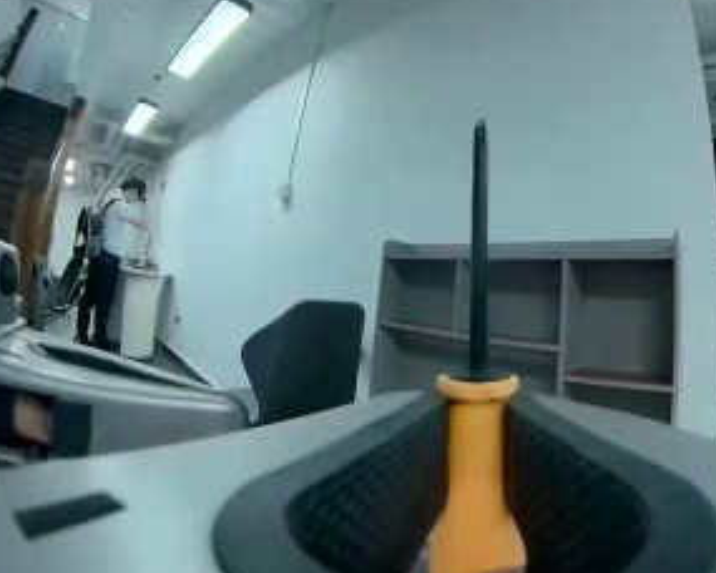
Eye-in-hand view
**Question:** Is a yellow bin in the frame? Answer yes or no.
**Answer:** no

